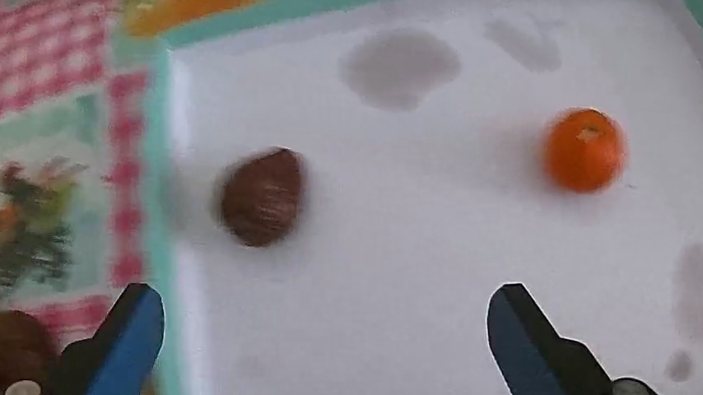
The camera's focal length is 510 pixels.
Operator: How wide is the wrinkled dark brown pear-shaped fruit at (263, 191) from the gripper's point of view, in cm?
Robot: Looks like 3.6 centimeters.
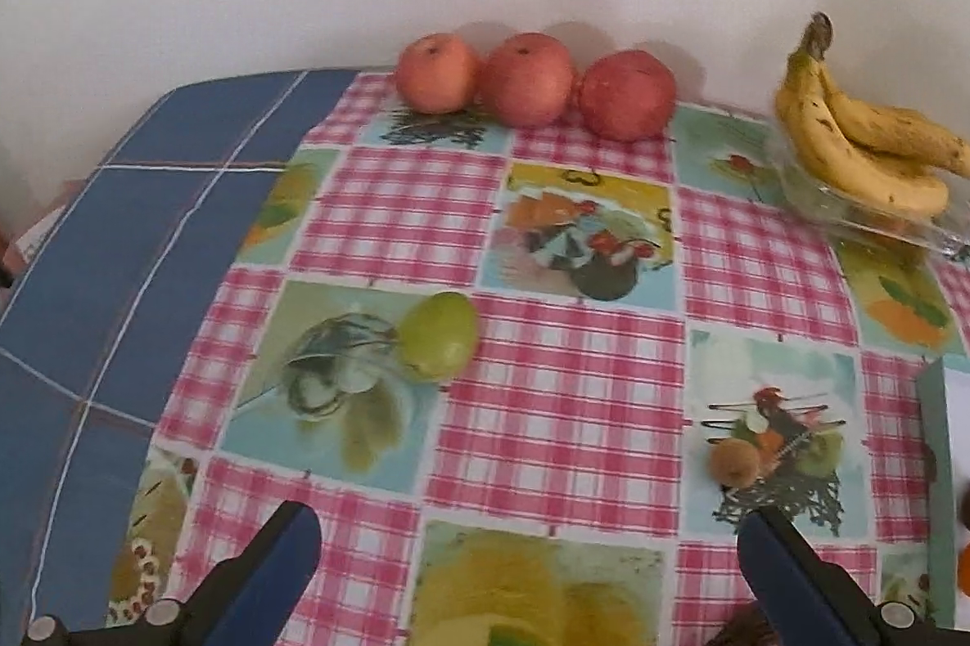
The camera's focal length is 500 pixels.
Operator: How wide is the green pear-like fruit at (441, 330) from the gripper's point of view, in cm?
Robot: Looks like 4.0 centimeters.
